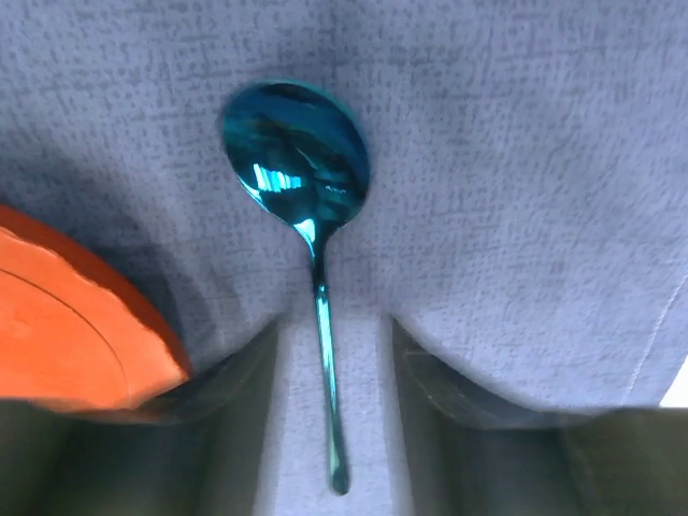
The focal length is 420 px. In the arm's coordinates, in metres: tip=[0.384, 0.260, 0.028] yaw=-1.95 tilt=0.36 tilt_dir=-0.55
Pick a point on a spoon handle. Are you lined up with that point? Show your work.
Spoon handle: pixel (321, 323)
Going straight down, the gripper lands at: (332, 312)
Gap right in the image ≈ -0.004 m
Gap up in the image ≈ -0.005 m
Image right, in the arm's axes = (cos(yaw), sin(yaw)) = (cos(-1.95), sin(-1.95)) = (-0.370, -0.929)
Image up, in the arm's axes = (-sin(yaw), cos(yaw)) = (0.929, -0.370)
Move = gap right * image right + gap up * image up = -0.004 * (-0.370, -0.929) + (-0.005) * (0.929, -0.370) = (-0.003, 0.006) m
Goal = tip + move = (0.384, 0.260) + (-0.003, 0.006) = (0.381, 0.266) m
Length of the move = sqrt((-0.003)^2 + 0.006^2) = 0.007 m
Lined up (within 0.02 m)? 0.007 < 0.02, so yes
